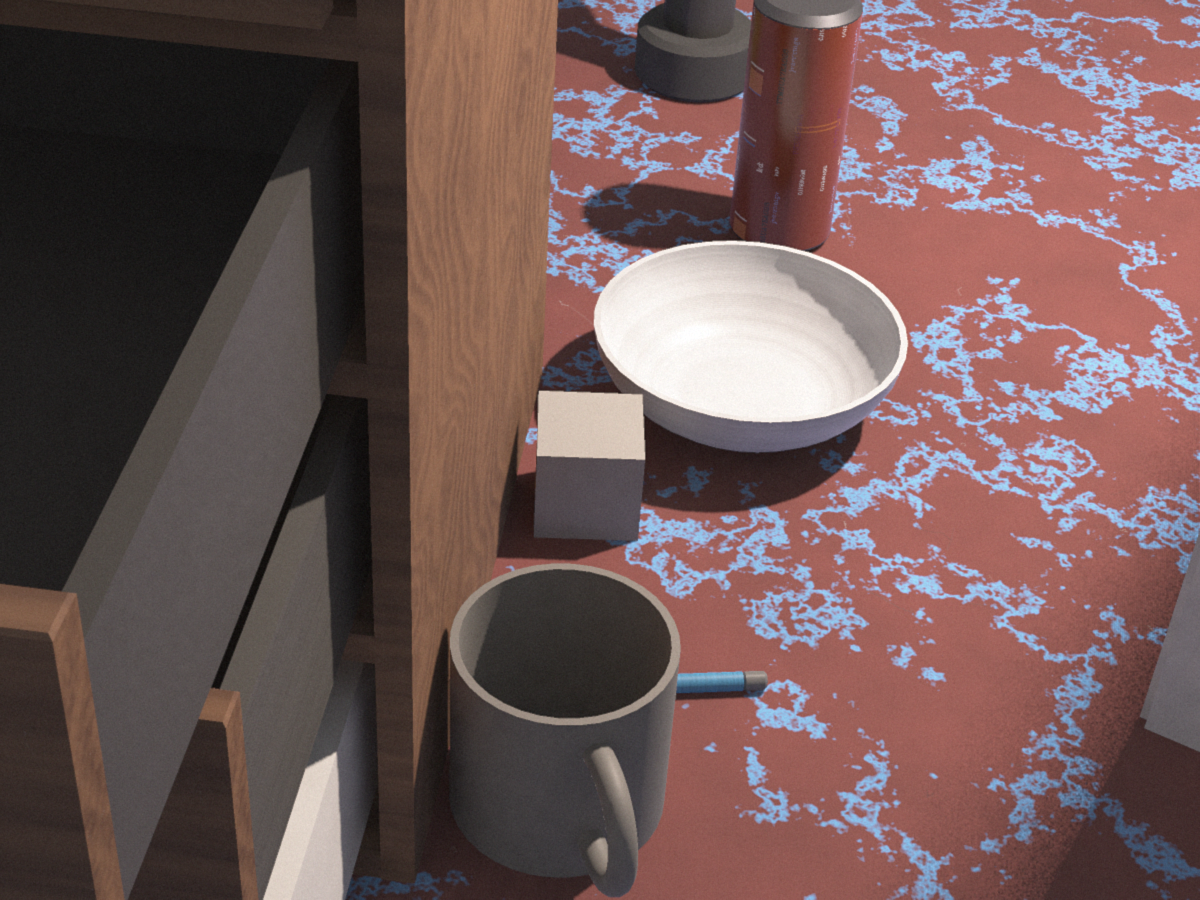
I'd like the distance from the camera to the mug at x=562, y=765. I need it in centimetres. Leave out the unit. 64.7
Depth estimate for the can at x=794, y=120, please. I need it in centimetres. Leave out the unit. 95.3
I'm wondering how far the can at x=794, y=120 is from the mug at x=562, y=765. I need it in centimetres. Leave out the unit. 41.9
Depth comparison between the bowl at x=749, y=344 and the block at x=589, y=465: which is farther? bowl
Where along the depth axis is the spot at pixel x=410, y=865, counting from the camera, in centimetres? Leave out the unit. 67.2
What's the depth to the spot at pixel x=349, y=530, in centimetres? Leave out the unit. 58.7
